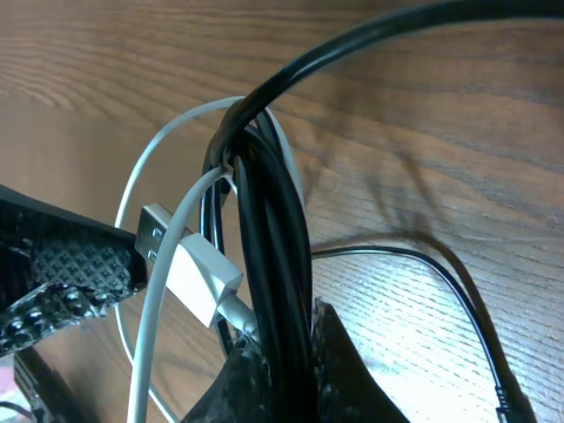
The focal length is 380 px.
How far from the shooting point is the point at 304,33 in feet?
0.742

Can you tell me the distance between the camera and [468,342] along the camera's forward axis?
18.4 centimetres

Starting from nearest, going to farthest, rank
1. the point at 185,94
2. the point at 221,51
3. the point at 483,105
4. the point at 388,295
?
the point at 483,105, the point at 388,295, the point at 221,51, the point at 185,94

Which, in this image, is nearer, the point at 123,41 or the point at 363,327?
the point at 363,327

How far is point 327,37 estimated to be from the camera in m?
0.217

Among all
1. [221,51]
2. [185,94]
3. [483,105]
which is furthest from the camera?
[185,94]

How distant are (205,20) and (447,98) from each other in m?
0.188

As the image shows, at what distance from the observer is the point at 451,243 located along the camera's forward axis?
0.607 feet

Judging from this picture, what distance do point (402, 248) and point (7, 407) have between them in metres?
0.636

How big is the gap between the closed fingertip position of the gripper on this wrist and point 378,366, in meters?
0.144

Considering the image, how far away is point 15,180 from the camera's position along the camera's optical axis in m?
0.572

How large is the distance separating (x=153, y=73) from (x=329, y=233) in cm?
21.4

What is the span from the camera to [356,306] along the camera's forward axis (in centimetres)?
22.2

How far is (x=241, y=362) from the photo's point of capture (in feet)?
0.223

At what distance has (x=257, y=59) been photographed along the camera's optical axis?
0.822ft

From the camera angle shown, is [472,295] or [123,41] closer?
[472,295]

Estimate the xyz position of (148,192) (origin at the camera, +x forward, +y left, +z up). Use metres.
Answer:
(0.347, 0.121, 0.018)

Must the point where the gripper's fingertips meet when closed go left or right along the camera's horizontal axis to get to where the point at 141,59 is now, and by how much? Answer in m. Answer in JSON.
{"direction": "left", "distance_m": 0.124}

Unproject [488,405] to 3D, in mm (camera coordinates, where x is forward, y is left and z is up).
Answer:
(181, -99, -93)

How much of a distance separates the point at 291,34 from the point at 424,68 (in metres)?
0.088

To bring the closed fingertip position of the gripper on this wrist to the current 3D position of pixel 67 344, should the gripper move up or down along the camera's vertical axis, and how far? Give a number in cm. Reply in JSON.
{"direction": "down", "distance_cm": 14.4}

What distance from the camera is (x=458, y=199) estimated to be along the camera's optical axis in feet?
0.593

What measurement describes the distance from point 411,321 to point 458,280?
0.114 ft

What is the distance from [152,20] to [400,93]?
23.4 cm

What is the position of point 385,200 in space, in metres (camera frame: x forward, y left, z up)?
(0.204, -0.056, 0.006)

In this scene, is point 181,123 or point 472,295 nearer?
point 472,295

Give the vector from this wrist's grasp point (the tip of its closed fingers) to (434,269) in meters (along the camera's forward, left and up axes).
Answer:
(0.097, -0.077, 0.005)
